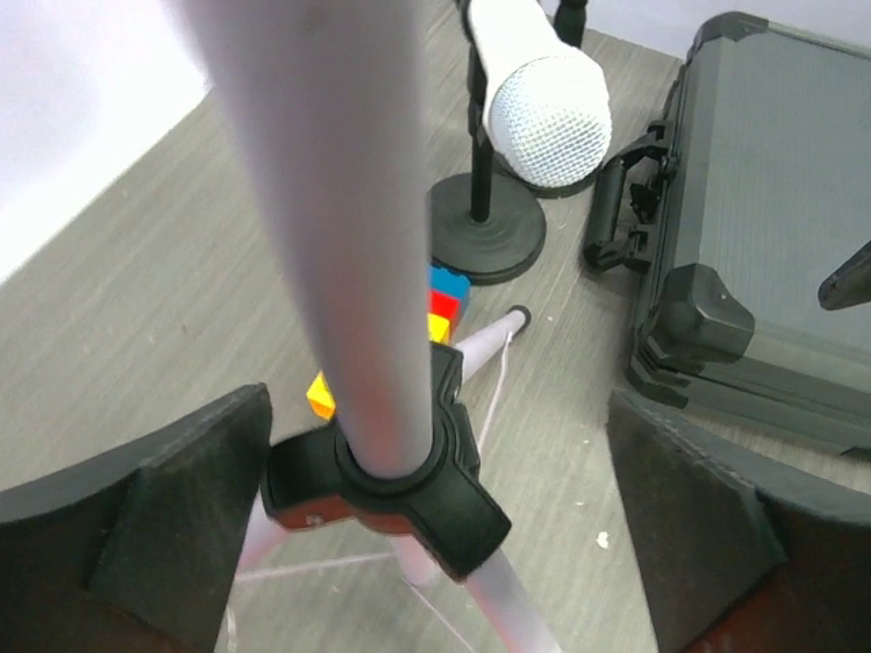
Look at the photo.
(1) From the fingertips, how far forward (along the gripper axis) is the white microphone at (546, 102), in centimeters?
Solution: 11.9 cm.
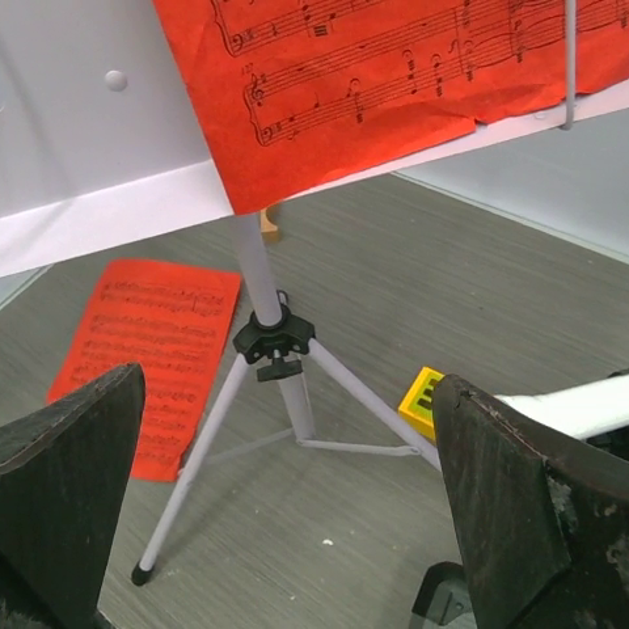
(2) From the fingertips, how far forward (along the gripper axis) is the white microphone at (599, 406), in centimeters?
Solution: 11.2 cm.
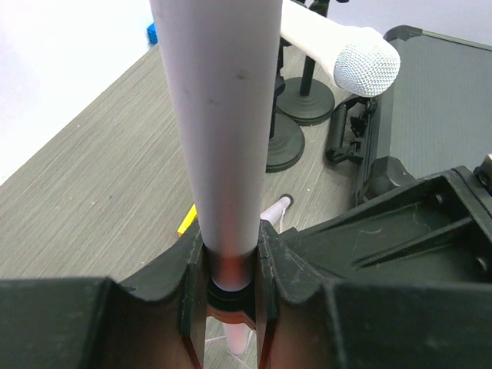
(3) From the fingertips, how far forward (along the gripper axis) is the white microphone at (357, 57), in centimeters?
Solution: 14.8 cm.
